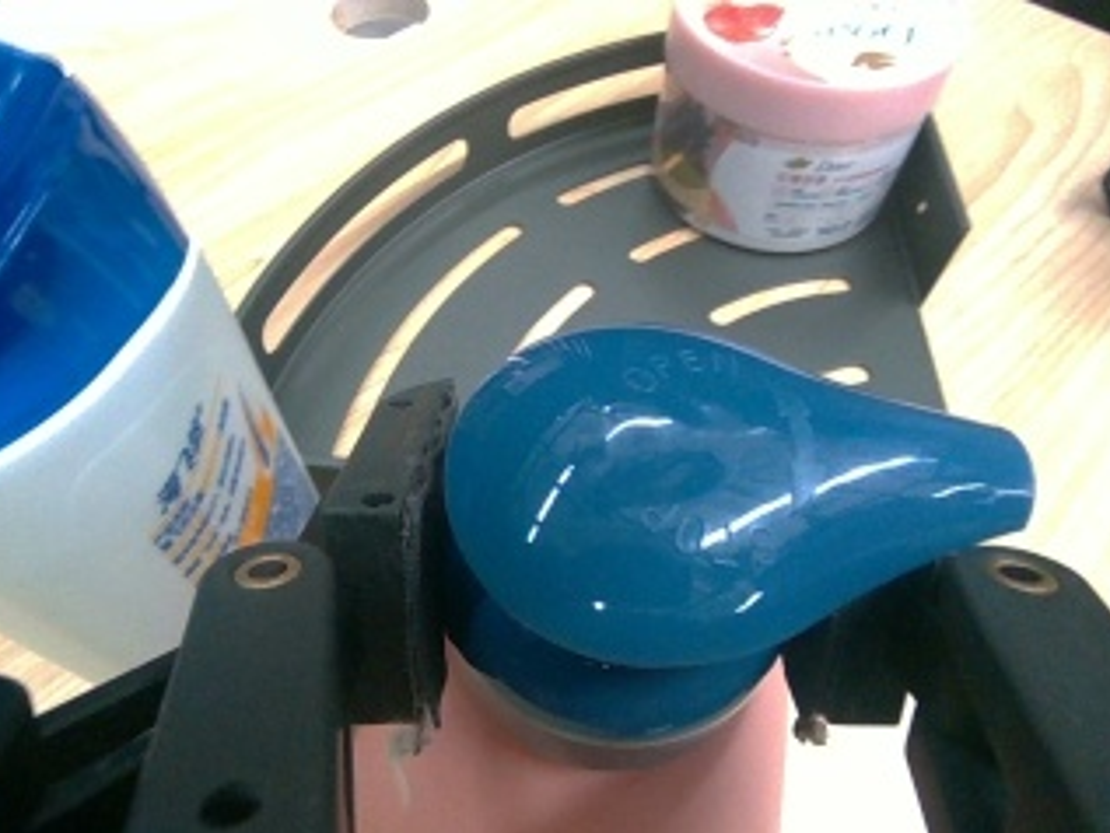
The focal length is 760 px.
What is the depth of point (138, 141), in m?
0.322
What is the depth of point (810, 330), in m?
0.266
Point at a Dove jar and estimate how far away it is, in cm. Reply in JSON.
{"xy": [803, 82], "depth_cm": 22.9}
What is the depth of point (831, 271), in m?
0.282
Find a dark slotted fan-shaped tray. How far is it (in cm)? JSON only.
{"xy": [498, 236], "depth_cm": 29.2}
